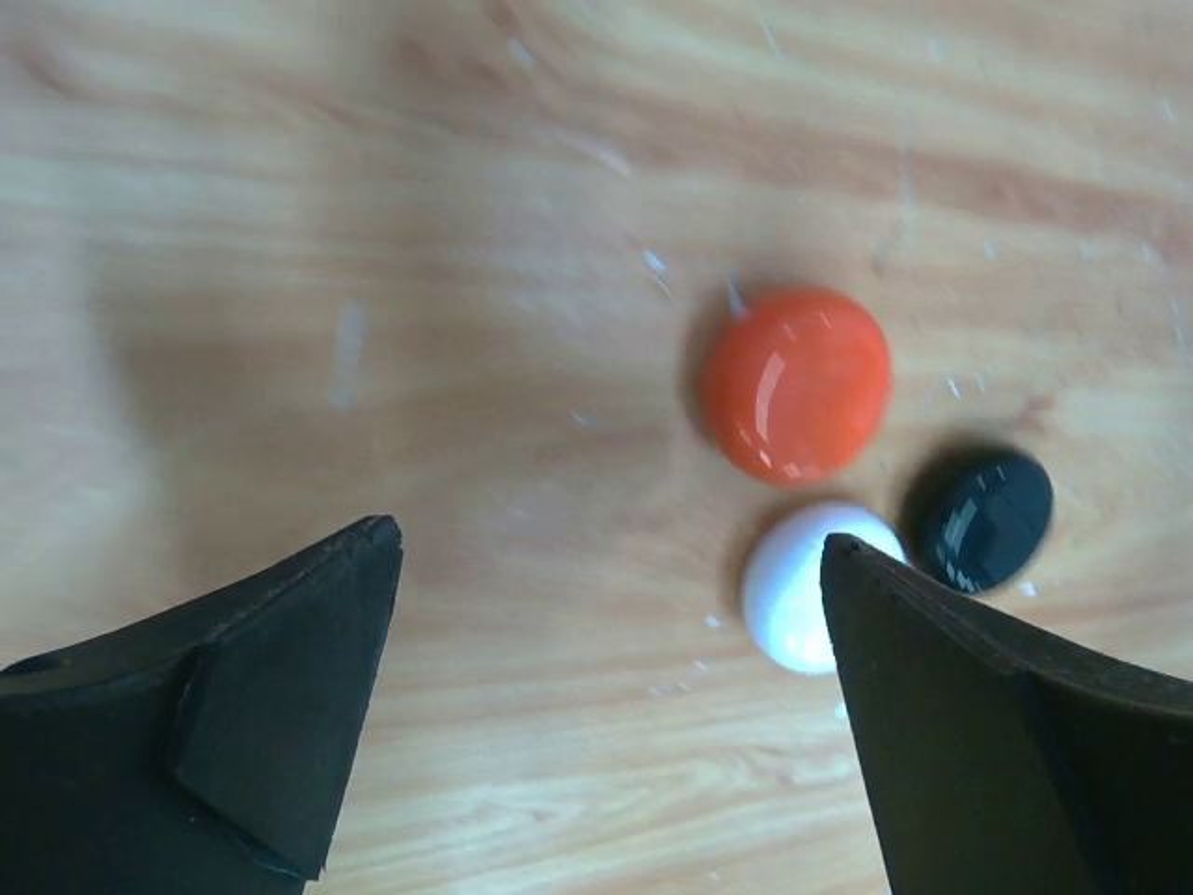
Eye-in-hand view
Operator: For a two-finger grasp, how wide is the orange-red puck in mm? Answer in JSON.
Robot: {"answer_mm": 47}
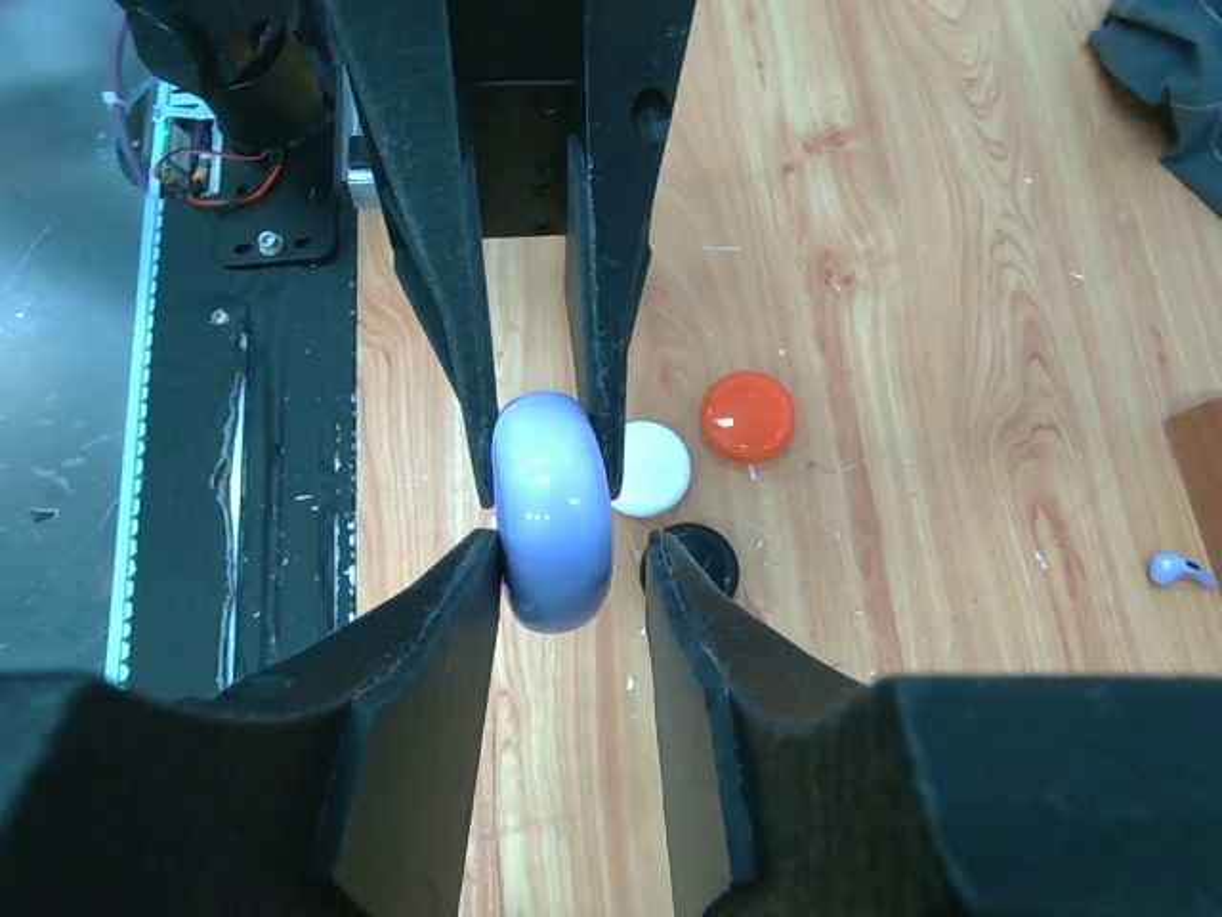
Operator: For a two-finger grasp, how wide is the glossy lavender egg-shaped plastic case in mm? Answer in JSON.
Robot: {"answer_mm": 23}
